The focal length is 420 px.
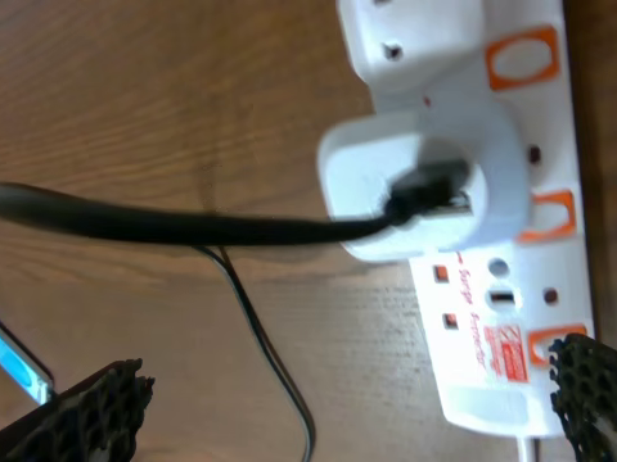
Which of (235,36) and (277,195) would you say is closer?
(235,36)

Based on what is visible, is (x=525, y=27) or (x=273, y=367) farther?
(x=273, y=367)

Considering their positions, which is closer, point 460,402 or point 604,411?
point 604,411

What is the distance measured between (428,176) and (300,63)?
109 millimetres

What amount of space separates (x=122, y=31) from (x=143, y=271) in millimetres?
164

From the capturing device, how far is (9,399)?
0.597 meters

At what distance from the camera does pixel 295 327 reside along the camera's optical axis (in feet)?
0.850

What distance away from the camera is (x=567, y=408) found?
0.070 meters

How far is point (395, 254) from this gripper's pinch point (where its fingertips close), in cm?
6.1

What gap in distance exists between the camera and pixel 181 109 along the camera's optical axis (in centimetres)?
23.9

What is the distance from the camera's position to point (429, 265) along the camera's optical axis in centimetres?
17.0

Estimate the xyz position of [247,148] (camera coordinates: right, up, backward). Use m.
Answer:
(-0.032, 0.045, -0.226)

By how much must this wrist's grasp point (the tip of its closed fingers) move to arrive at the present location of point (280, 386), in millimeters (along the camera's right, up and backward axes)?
(-24, -73, -193)

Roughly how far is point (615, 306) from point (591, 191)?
5.0 centimetres

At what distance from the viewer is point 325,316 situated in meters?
0.242

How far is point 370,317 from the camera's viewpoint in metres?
0.226

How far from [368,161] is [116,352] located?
349mm

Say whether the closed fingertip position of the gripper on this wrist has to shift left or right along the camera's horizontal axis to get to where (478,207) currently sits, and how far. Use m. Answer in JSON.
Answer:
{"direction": "right", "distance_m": 0.044}

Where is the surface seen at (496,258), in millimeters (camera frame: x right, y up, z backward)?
(71, -10, -153)

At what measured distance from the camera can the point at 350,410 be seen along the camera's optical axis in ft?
0.857

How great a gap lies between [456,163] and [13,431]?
0.367ft

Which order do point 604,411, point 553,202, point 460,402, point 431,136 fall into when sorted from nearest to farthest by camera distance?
point 604,411 → point 431,136 → point 553,202 → point 460,402

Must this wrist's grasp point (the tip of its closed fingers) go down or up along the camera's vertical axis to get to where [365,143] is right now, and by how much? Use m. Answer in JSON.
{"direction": "up", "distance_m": 0.062}

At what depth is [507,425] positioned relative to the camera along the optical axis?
17.7 centimetres

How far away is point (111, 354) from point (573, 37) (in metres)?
0.417

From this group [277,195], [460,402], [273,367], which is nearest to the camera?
[460,402]

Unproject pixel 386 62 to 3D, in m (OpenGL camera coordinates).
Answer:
(0.028, 0.060, -0.146)
